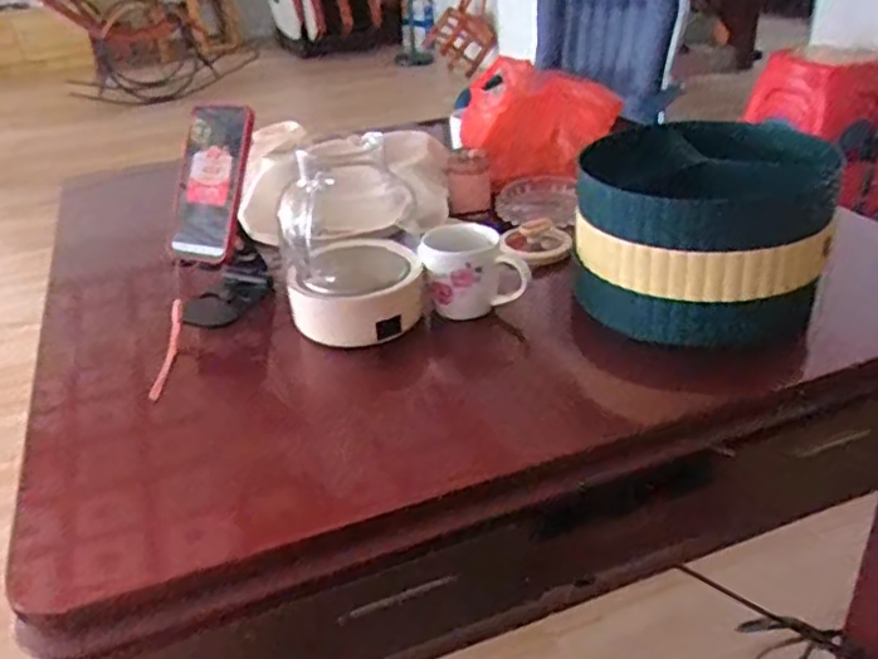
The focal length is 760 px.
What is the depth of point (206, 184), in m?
0.787
